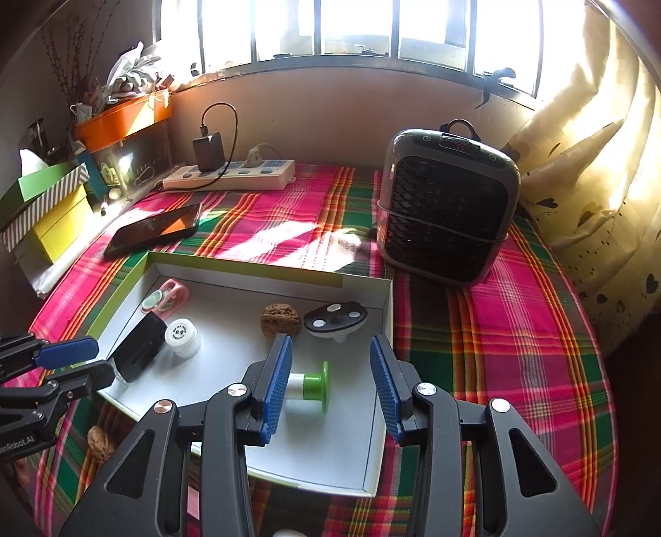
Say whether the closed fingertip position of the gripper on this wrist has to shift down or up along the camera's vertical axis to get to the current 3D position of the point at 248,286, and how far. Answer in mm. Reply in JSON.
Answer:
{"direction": "up", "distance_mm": 28}

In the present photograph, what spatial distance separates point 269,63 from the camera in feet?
1.171

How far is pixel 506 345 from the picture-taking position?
0.180 m

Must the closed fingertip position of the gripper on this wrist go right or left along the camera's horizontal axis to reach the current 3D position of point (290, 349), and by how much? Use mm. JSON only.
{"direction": "left", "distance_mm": 19}

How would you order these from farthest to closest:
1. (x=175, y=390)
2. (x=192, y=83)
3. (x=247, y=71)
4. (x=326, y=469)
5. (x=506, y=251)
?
(x=192, y=83)
(x=247, y=71)
(x=506, y=251)
(x=175, y=390)
(x=326, y=469)

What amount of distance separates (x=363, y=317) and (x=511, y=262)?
9.06 inches

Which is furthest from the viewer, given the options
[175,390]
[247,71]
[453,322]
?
[247,71]

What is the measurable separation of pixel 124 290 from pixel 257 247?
0.152 meters

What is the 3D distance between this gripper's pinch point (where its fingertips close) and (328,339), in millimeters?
61

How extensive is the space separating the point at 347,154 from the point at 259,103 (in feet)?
0.713

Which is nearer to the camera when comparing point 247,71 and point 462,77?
point 462,77

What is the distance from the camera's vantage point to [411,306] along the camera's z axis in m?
0.214

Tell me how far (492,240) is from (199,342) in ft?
0.817

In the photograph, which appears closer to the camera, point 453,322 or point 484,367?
point 484,367

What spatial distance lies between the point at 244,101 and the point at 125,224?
13.39 inches

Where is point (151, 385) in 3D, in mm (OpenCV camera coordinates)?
(-141, 86, 153)

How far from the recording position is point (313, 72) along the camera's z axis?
14.06 inches

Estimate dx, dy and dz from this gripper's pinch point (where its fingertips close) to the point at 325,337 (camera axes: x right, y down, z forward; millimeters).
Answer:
(-3, 5, 45)

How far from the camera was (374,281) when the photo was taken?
0.188 m

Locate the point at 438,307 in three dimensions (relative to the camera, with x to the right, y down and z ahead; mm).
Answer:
(99, 27, 214)

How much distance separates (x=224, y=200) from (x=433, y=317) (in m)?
0.332

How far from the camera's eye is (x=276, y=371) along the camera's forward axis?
0.090 m

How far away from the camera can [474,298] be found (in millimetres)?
221

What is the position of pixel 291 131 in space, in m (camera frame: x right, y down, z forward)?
(-0.074, -0.292, 0.448)

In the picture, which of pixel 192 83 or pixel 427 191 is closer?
pixel 427 191

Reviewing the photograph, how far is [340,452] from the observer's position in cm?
13.0

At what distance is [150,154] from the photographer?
1.463ft
